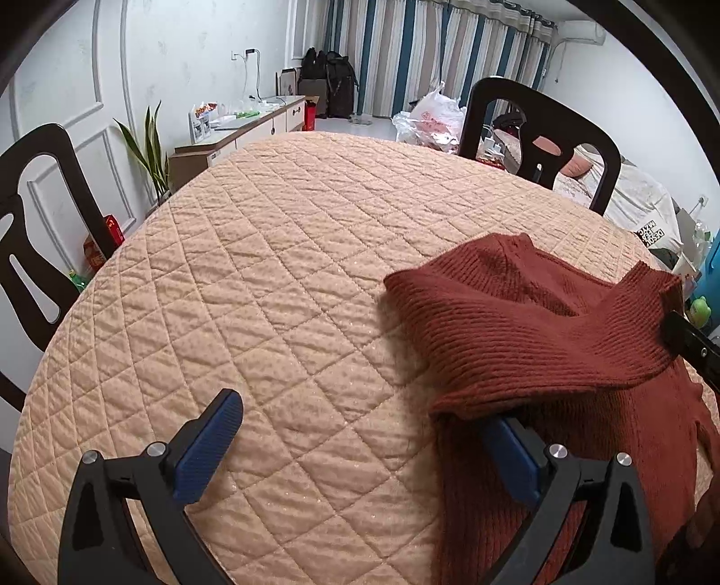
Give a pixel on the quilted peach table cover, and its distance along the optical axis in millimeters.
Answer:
[270,270], 175 millimeters

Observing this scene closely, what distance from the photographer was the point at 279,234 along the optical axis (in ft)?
0.652

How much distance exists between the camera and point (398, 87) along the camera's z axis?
2773 millimetres

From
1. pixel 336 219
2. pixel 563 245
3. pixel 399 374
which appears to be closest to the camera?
pixel 399 374

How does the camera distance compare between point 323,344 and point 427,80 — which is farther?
point 427,80

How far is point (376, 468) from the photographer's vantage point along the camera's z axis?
0.108 m

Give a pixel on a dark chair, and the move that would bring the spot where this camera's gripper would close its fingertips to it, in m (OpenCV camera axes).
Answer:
(540, 122), offset (0.396, -0.435, 0.256)

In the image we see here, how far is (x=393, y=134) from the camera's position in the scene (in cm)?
273.6

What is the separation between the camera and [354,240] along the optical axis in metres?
0.202

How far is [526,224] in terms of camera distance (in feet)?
0.847

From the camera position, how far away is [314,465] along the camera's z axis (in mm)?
106

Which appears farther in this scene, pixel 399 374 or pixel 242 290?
pixel 242 290

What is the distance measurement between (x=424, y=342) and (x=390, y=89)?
13.193 ft

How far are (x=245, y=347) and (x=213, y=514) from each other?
8.8 centimetres

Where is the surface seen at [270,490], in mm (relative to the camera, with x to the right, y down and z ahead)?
(-36, 77, 97)

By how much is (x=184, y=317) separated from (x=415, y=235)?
7.03 inches

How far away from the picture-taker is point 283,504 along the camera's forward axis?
0.094 metres

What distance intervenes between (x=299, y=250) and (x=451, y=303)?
0.360 ft

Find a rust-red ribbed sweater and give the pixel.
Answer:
[563, 405]

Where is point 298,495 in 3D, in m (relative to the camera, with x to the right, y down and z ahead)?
(-0.024, 0.079, 0.097)
